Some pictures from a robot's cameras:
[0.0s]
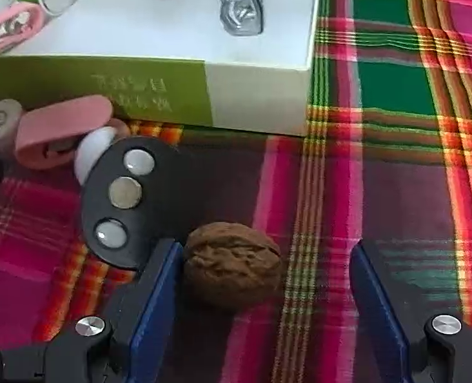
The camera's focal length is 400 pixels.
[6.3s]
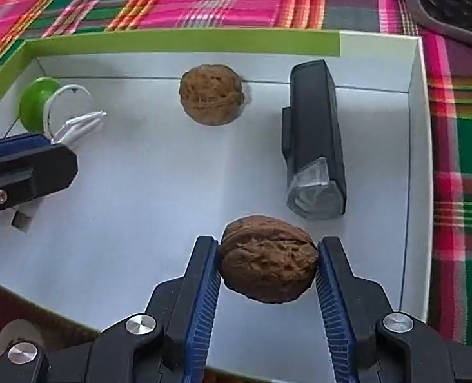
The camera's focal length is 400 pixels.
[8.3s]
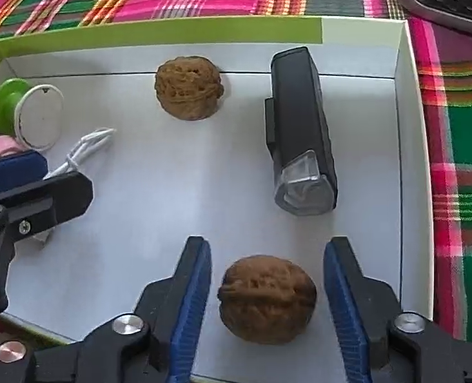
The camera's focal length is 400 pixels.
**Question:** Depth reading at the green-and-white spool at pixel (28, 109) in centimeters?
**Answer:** 17.0

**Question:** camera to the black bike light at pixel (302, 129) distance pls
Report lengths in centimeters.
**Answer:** 13.5

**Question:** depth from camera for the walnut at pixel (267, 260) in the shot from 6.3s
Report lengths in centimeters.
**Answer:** 10.7

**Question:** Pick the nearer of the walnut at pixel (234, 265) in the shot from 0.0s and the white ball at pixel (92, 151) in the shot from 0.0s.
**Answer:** walnut

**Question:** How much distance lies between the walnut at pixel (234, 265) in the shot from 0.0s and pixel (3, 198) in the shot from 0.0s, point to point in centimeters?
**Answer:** 11.2

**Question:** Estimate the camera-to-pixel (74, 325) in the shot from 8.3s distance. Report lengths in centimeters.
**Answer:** 14.1

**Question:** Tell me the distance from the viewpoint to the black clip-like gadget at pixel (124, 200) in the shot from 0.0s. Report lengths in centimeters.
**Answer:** 12.1

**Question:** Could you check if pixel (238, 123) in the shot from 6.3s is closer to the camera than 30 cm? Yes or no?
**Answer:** yes

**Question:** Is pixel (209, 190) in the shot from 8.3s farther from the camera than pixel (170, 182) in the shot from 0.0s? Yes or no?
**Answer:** yes

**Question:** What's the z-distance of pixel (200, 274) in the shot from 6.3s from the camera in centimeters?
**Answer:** 9.8

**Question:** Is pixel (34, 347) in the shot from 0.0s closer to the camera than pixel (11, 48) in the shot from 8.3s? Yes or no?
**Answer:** yes

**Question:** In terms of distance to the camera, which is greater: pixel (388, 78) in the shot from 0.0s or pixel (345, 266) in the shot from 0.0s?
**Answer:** pixel (388, 78) in the shot from 0.0s

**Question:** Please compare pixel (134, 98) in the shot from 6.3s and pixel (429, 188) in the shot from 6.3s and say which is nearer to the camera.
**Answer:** pixel (429, 188) in the shot from 6.3s

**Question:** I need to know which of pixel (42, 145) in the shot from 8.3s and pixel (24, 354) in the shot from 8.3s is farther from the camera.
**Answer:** pixel (42, 145) in the shot from 8.3s

